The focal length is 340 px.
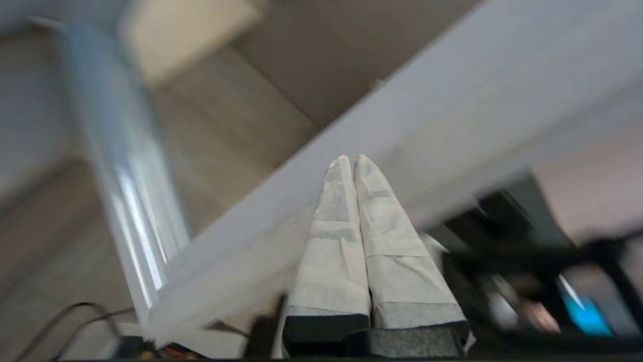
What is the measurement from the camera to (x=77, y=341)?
100.0 cm

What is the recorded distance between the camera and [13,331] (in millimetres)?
918

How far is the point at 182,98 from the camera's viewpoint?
5.428 ft

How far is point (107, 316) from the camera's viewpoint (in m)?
1.090

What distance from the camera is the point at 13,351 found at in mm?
900

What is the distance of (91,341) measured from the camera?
1.016 meters
